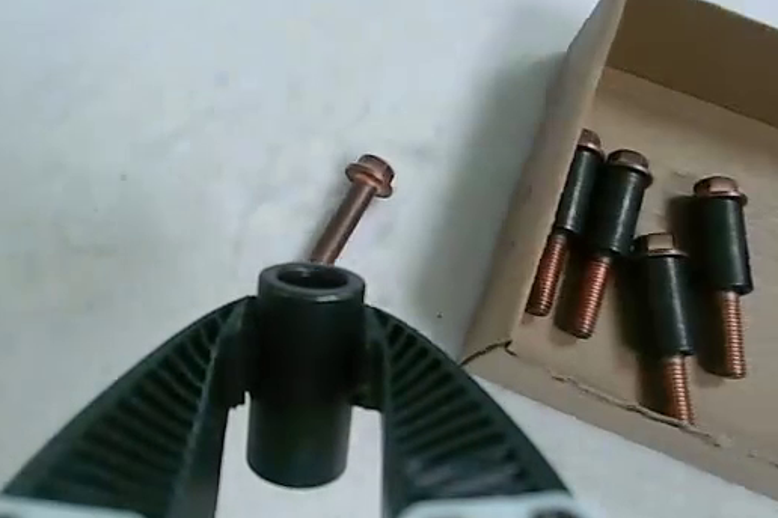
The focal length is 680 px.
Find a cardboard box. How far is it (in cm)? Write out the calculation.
Pixel: (551, 173)
Opposite edges: (623, 434), (765, 26)
Span in the image = √((765 - 623)² + (434 - 26)²) = 432 px
Real span ≈ 15.6 cm
Depth = focal length × real span / span in the image = 680 × 15.6 / 432 = 24.6 cm
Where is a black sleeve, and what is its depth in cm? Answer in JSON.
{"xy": [303, 369], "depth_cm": 12.4}
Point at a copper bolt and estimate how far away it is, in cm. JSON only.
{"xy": [346, 213], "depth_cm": 25.2}
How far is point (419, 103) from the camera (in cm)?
28.3
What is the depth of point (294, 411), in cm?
12.6
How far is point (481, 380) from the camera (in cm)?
24.5
